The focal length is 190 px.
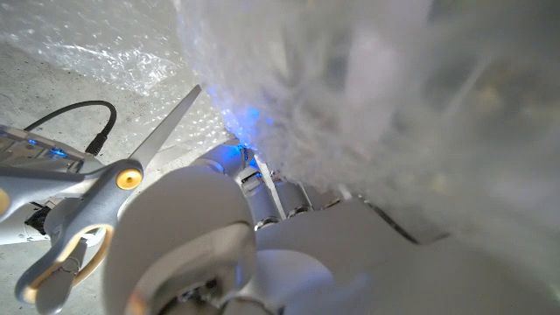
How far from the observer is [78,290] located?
78.8cm

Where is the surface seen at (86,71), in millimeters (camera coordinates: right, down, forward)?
(-510, -225, 524)

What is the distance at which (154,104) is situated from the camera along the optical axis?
646 mm

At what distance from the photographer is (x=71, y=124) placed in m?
0.543

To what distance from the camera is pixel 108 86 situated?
1.851 feet

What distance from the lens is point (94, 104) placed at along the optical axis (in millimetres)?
551

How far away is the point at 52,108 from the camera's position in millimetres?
515

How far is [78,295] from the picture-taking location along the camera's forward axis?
79.5 cm

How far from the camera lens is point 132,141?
2.162ft

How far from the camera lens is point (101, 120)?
58.0cm
